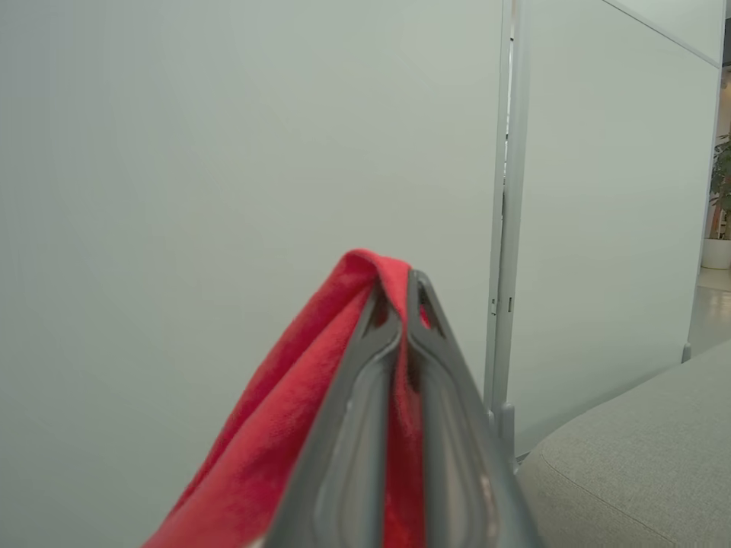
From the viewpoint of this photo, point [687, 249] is 1.138 metres away.
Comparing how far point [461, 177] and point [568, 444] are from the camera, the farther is point [461, 177].
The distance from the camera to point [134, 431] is 0.519 metres.
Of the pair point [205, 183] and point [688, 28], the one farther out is point [688, 28].
